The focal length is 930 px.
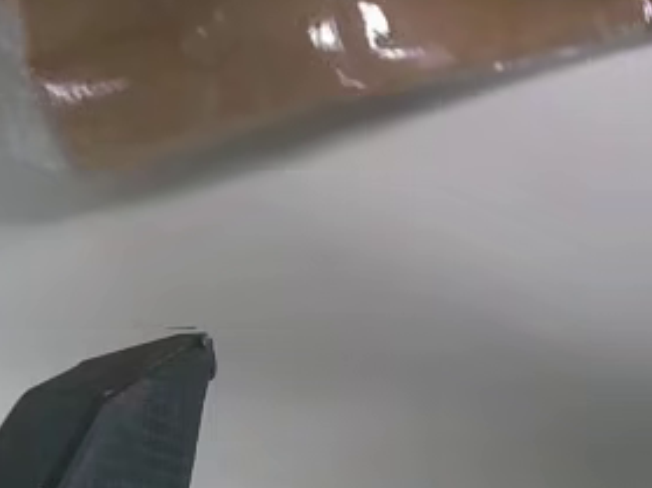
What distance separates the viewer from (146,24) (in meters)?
0.199

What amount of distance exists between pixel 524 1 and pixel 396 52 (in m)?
0.037

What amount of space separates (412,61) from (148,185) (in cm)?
6.7

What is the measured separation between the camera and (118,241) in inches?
8.06

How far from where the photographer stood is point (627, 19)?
0.236 meters

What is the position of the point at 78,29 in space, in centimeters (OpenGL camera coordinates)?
(-4.8, 4.2, -19.3)

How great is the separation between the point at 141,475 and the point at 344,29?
151 mm

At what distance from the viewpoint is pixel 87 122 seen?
197 millimetres

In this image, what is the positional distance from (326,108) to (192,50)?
3.4cm

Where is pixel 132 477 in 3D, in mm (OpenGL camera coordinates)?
(-16, -20, -80)

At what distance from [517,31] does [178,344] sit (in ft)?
0.508

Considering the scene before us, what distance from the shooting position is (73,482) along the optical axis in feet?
0.229

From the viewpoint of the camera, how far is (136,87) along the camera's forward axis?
0.657ft

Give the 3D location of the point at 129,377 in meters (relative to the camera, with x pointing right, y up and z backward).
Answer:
(-0.017, -0.012, -0.085)

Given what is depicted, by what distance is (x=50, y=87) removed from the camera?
0.192 meters

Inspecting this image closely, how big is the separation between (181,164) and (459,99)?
0.068 m

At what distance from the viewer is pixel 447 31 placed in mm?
222

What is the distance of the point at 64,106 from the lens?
19.5 cm
